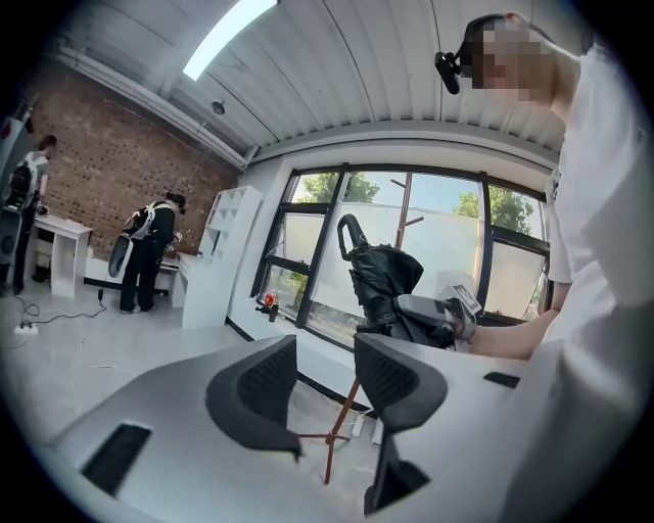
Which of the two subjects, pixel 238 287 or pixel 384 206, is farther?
pixel 238 287

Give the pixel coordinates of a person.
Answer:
[148,256]

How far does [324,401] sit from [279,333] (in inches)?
31.12

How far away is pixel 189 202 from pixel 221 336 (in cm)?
207.3

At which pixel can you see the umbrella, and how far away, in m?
(384, 278), 0.194 m

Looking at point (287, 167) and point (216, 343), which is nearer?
point (216, 343)

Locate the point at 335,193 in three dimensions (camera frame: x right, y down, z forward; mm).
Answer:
(97, -839, 1820)

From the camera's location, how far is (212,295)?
1.585 m

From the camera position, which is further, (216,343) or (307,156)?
(307,156)

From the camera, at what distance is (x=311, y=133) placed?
1.772 m

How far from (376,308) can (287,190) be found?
247.1cm

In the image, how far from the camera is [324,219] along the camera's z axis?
71.82 inches

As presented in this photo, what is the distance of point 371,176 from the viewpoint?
1791 mm

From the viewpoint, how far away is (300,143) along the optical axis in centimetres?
181.2

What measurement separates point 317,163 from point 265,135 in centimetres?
99.9

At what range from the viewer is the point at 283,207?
2176 millimetres

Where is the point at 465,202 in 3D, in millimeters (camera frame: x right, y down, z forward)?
(1459, -620, 1258)

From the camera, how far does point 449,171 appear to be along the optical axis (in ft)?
4.379

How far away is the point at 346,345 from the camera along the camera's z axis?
1.473m
